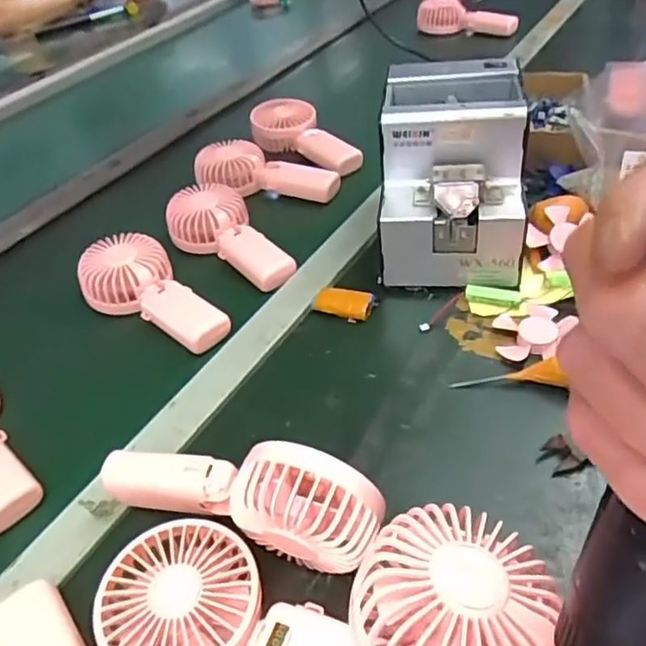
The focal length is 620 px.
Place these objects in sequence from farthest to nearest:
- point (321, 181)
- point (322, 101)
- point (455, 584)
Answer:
point (322, 101) > point (321, 181) > point (455, 584)

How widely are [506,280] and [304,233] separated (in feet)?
0.90

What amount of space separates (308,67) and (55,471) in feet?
2.87

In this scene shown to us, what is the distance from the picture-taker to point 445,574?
26.2 centimetres

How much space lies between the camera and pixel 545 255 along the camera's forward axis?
1.886ft

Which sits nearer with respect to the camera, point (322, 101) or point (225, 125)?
point (225, 125)

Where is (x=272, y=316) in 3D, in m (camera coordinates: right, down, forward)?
(-0.045, -0.006, 0.551)

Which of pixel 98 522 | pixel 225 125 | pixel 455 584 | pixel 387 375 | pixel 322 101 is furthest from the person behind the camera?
pixel 322 101

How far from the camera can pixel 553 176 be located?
2.136ft

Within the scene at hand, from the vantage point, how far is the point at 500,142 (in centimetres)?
52.4

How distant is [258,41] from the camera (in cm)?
147.1

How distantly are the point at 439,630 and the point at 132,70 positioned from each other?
1429 millimetres

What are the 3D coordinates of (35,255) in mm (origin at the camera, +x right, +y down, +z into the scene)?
(-333, -78, 718)

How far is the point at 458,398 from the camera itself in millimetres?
482

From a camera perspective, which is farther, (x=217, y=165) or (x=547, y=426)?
(x=217, y=165)

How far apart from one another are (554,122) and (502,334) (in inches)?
13.93

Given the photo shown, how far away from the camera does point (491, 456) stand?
440 mm

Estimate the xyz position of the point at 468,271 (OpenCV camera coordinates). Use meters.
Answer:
(0.131, -0.046, 0.553)

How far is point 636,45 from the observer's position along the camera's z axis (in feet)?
3.15

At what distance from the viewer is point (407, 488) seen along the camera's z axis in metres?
0.42

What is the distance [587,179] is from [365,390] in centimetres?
31.9

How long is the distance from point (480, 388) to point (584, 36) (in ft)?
2.40

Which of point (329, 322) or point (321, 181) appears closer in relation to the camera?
point (329, 322)
